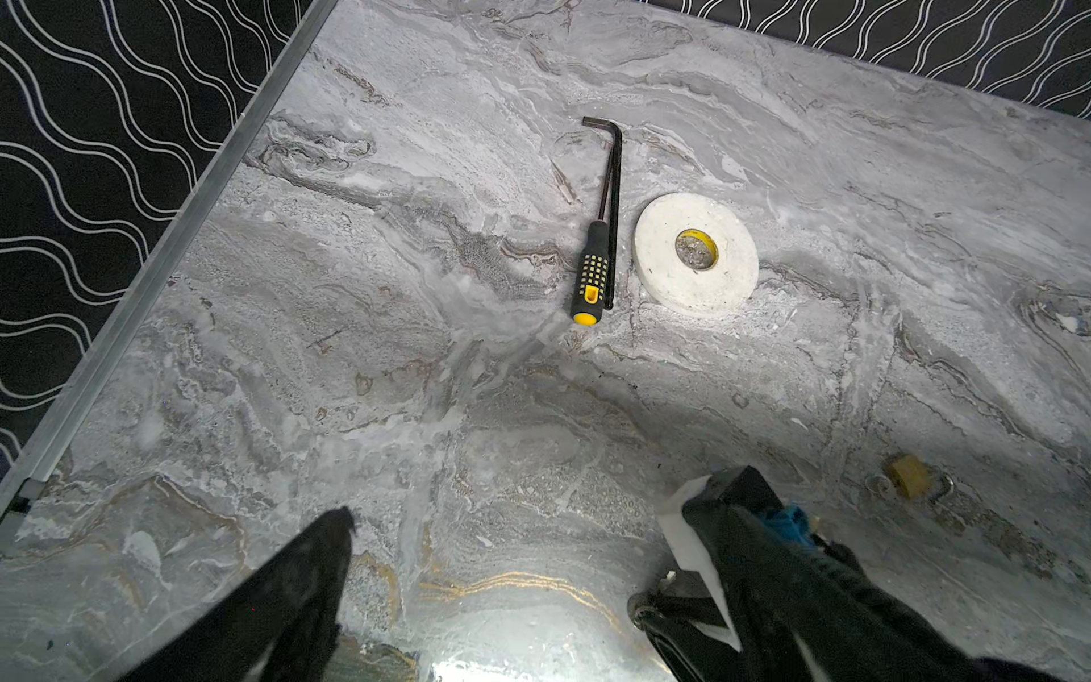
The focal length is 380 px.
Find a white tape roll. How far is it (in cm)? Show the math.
Location: (706, 292)
Opposite edges: (634, 255), (756, 255)
Span in the image = 756 − 634 = 122 px
Actual span ≈ 11.7 cm
Distance = focal length × actual span / span in the image = 380 × 11.7 / 122 = 36.4 cm
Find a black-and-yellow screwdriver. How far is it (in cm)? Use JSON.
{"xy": [592, 296], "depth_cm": 30.2}
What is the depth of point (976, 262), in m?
0.39
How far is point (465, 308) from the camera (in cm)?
31.7
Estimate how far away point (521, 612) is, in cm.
24.8
